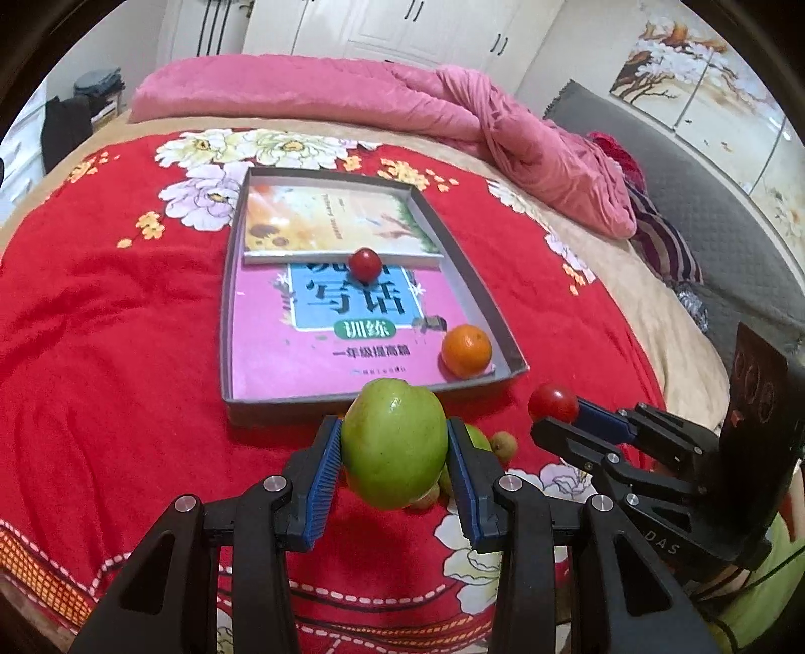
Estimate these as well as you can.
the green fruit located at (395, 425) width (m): 0.037
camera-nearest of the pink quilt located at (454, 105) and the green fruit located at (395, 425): green fruit
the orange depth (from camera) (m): 0.230
